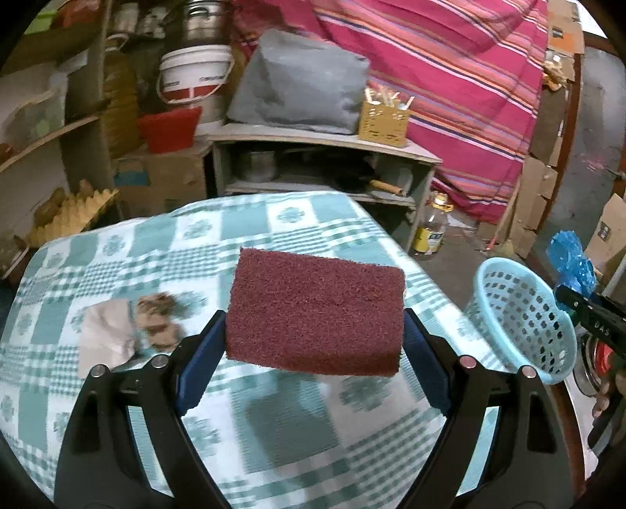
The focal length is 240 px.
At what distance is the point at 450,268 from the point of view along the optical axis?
1154 millimetres

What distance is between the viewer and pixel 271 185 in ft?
2.789

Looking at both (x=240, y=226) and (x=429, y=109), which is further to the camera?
(x=429, y=109)

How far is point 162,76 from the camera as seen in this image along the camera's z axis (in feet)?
2.066

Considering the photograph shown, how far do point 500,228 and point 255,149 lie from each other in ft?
4.992

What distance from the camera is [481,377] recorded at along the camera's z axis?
5.8 cm

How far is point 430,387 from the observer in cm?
7.1

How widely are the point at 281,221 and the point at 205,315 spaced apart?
21.0cm

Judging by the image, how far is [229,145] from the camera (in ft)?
2.481

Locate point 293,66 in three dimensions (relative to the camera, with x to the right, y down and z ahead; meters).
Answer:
(-0.063, -0.590, 0.616)

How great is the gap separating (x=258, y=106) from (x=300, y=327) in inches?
35.63

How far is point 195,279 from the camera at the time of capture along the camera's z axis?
0.925 feet

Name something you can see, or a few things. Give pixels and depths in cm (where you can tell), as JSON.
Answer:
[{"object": "checked tablecloth", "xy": [274, 423], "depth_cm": 16.1}, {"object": "light blue perforated basket", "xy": [520, 313]}]

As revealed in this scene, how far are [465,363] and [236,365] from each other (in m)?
0.196

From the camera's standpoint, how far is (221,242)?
345 mm

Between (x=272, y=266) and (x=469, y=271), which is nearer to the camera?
(x=272, y=266)

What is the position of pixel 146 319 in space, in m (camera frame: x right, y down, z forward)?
(-0.167, 0.070, 0.193)

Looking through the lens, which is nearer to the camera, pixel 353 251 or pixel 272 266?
pixel 272 266
